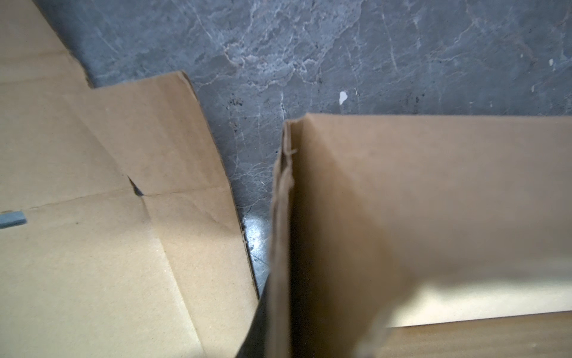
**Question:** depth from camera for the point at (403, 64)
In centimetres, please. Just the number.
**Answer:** 10.6

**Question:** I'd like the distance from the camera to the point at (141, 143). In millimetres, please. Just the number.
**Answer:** 85

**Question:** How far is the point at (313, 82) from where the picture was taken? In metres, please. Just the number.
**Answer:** 0.101

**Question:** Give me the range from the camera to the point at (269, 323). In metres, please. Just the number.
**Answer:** 0.066

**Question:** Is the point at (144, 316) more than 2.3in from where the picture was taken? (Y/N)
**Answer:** Y

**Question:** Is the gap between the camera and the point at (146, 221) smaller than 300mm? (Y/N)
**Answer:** Y

